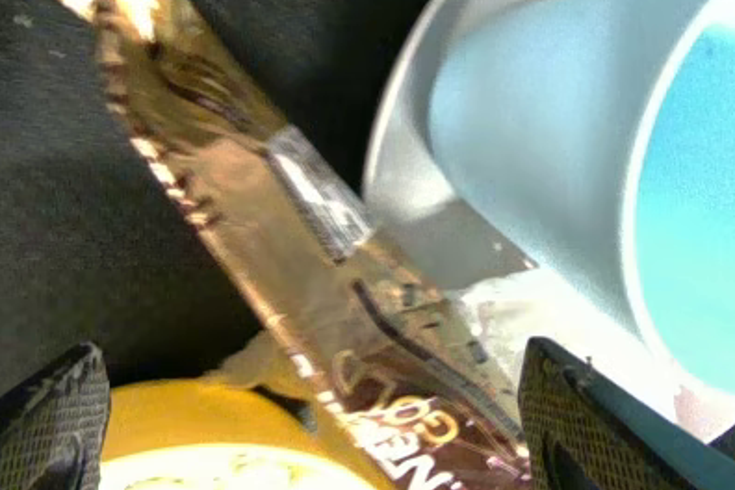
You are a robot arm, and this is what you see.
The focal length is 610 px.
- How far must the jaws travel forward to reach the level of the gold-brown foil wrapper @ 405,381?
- 0.7 in
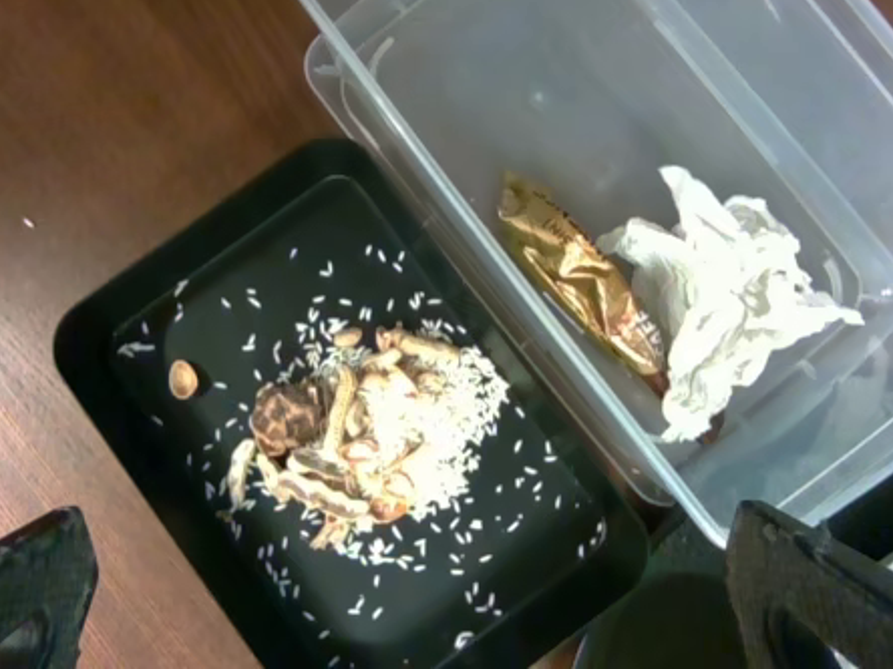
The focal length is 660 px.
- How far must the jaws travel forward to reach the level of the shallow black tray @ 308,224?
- 10.8 in
